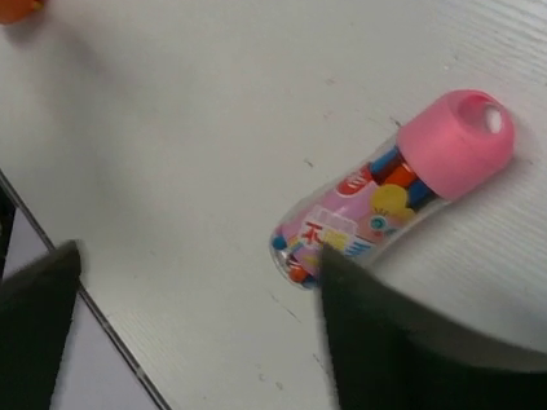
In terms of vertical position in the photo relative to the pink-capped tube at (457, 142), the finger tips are further down.
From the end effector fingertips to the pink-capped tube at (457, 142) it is 133 millimetres.
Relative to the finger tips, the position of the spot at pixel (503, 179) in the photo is higher.
